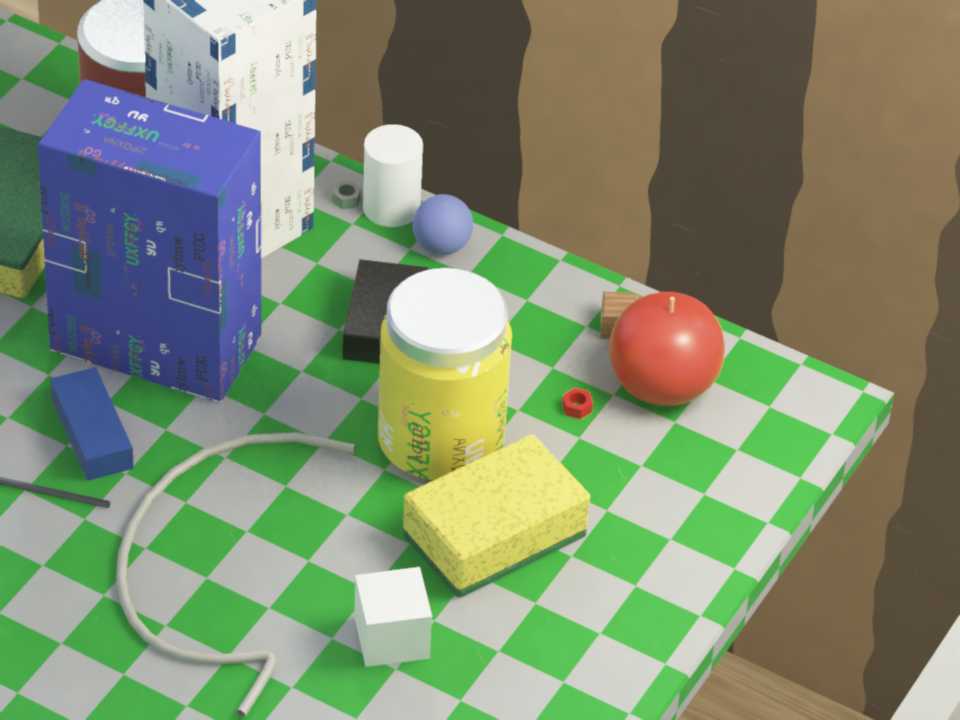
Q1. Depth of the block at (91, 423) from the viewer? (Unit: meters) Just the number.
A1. 2.14

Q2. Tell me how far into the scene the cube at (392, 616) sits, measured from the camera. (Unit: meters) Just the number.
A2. 2.03

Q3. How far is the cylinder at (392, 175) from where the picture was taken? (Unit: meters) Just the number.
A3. 2.26

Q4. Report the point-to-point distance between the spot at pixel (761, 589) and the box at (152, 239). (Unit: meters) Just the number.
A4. 0.40

